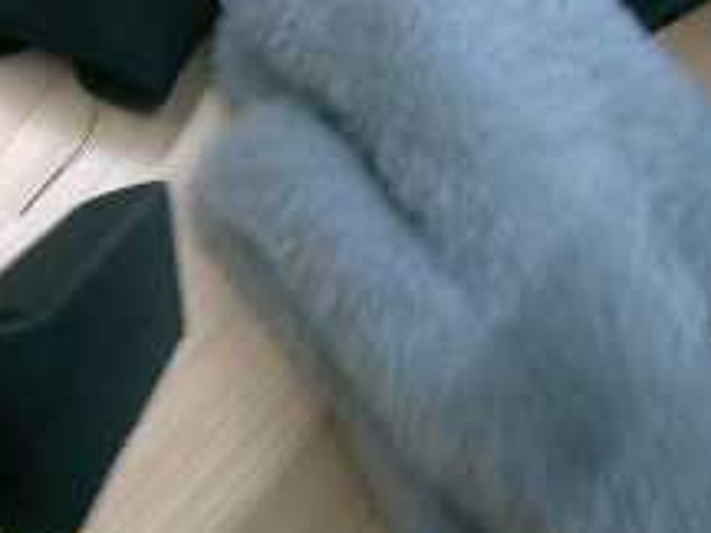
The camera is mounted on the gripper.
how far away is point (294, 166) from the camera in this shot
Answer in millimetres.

163 mm

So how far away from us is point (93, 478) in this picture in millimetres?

81 mm

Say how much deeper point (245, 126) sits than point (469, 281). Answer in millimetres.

24 mm

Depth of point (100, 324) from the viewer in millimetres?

82 mm

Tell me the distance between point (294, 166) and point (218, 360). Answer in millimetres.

47 mm

